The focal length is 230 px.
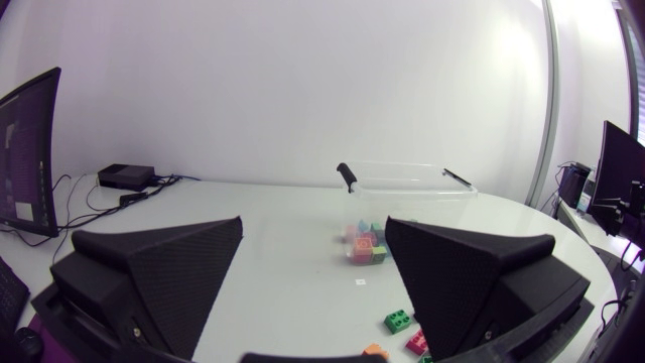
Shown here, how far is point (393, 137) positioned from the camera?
2.613 feet

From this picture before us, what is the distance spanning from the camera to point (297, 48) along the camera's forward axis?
673 millimetres

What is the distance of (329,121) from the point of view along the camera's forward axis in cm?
76.0

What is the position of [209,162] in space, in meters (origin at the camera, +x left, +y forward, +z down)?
(0.376, 0.768, -0.006)

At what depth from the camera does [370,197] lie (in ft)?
1.169

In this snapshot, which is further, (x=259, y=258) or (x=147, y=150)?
(x=147, y=150)

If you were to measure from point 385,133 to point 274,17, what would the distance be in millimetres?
557

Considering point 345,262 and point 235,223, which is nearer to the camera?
point 235,223

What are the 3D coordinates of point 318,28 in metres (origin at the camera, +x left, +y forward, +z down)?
(-0.019, 0.654, -0.444)

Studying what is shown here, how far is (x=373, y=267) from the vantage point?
42.6cm

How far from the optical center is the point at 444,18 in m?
0.650

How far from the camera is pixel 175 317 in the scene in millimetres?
52

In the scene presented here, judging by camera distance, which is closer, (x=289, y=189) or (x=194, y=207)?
(x=194, y=207)

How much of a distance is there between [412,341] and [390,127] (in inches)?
27.05

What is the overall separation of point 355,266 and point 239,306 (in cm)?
24.0

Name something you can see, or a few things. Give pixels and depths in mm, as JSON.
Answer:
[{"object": "container", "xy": [403, 203], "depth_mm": 364}]

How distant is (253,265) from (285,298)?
0.105m

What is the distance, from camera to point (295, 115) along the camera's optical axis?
744 mm
